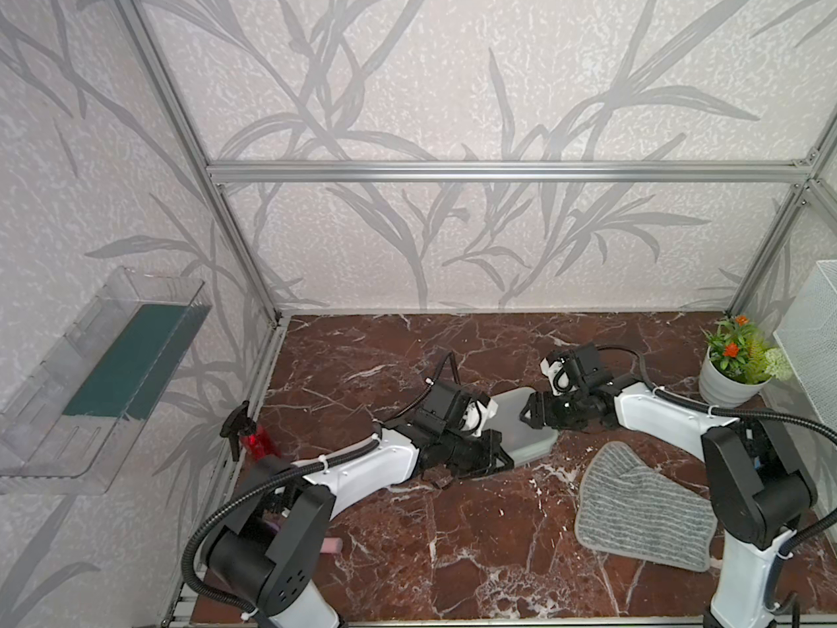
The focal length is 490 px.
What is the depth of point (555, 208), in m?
1.05
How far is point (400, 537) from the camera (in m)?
0.87
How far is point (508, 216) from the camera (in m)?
1.07
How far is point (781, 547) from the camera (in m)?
0.56
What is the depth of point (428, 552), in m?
0.86
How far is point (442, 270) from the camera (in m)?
1.17
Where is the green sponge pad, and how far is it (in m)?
(134, 373), 0.641 m
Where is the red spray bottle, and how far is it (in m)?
(240, 429), 0.857 m
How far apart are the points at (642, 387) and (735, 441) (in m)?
0.19
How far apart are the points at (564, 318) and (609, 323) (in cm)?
11.3
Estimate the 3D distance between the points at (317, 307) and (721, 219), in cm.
99.4
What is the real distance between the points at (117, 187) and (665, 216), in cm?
101.4
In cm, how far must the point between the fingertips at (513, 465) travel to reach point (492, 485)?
10.1
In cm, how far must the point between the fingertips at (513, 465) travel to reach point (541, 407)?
11.5
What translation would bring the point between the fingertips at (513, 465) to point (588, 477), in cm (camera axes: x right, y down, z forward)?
15.1, 4.1, 8.1
